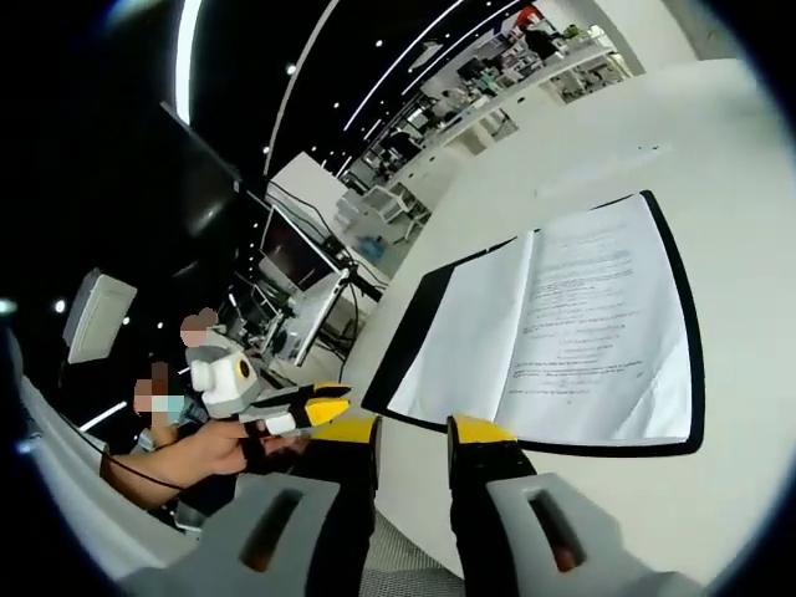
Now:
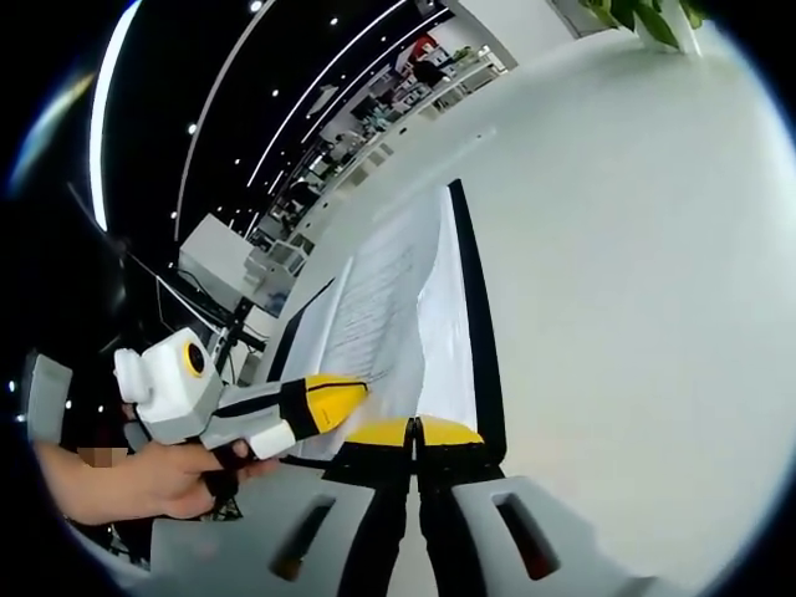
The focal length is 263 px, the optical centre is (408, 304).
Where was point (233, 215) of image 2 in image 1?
[326, 156]
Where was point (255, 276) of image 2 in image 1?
[346, 217]
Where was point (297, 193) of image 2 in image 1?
[396, 143]
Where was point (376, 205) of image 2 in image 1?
[534, 179]
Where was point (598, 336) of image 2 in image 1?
out of view
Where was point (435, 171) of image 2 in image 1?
[610, 169]
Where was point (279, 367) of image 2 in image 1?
[421, 325]
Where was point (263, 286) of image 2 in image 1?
[352, 228]
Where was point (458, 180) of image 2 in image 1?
[648, 192]
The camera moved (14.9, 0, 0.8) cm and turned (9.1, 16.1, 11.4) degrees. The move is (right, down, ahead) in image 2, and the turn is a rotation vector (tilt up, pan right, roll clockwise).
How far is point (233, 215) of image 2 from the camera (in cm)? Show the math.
Match in image 1: (326, 156)
Lens distortion: too large to triangulate
Estimated depth ≈ 424.6 cm
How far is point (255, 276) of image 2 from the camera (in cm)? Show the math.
Match in image 1: (346, 217)
Lens distortion: too large to triangulate
Estimated depth ≈ 365.2 cm
